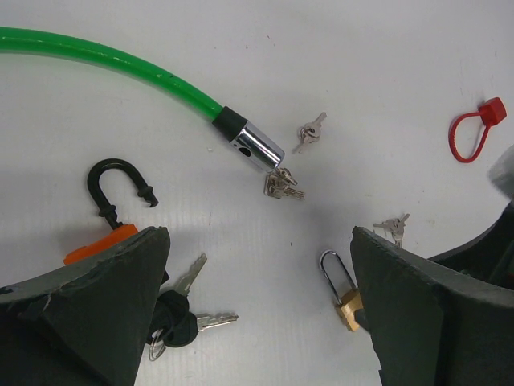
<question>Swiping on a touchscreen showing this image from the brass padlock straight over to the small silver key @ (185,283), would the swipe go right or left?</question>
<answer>left</answer>
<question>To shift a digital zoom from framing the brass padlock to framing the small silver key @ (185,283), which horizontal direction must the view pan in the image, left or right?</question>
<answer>left</answer>
